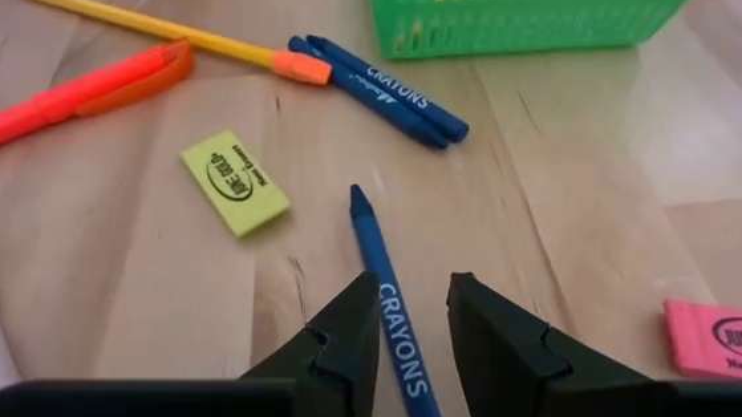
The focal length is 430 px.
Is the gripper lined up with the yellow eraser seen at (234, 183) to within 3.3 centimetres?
nope
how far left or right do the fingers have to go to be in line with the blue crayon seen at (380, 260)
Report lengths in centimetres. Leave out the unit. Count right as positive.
-1.1
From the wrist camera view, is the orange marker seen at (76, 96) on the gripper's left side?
yep
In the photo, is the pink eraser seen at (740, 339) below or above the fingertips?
below
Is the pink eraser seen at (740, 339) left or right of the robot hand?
right
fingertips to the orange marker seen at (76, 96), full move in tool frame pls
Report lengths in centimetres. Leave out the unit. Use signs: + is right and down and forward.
-12.8, -4.1, 7.4
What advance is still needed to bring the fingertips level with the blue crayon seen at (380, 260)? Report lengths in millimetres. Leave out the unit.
21
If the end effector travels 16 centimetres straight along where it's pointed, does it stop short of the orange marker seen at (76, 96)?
nope
